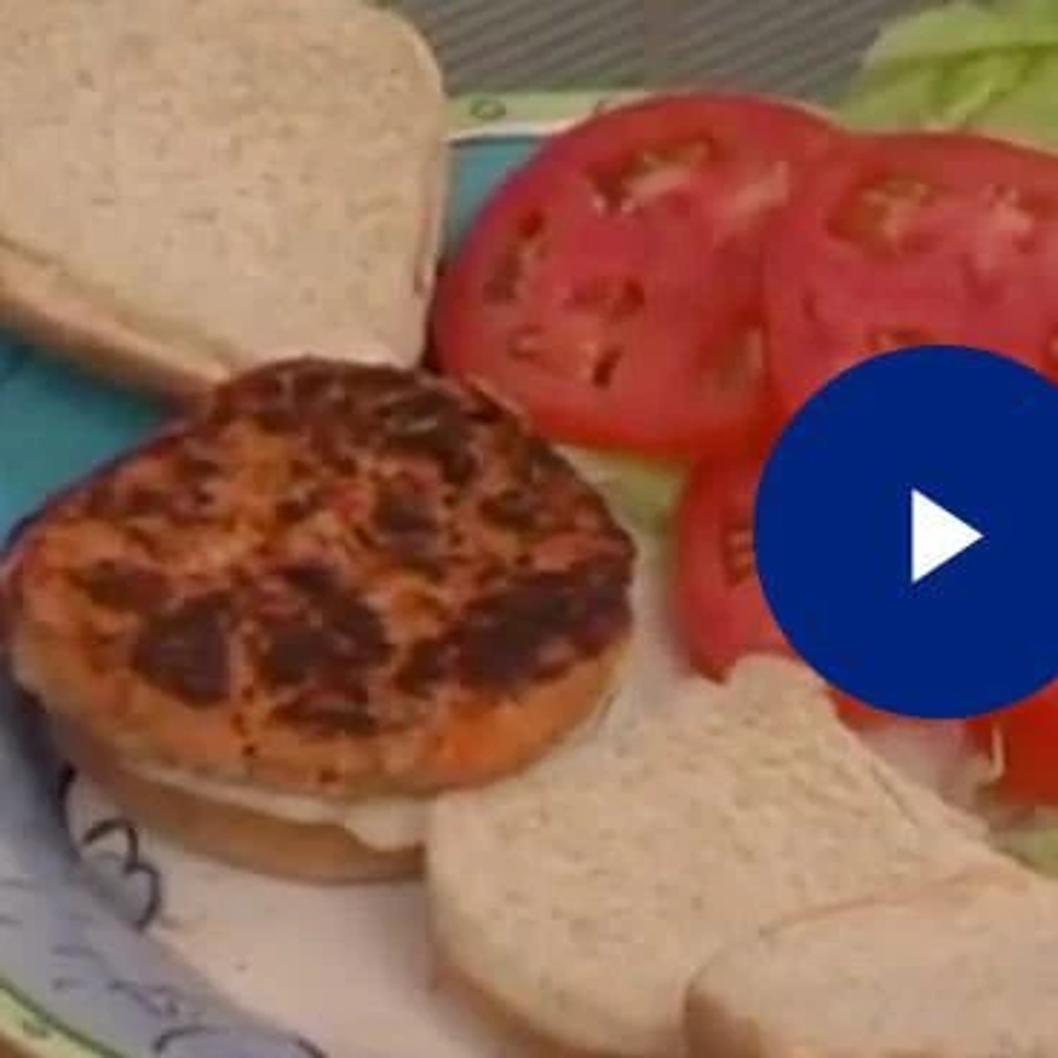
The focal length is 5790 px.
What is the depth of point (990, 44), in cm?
109.9
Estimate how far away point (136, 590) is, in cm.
92.9
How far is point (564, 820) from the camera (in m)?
0.923
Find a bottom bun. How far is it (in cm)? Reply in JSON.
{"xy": [240, 826], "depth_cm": 92.7}
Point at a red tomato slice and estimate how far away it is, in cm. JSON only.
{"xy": [978, 271], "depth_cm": 101.8}
